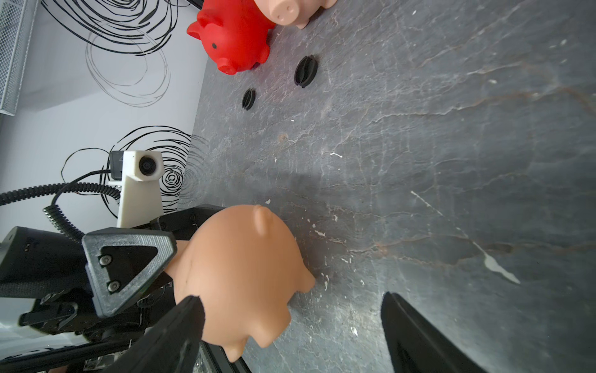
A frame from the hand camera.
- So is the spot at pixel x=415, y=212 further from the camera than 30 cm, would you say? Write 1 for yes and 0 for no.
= 0
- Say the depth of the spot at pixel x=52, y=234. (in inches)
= 8.5
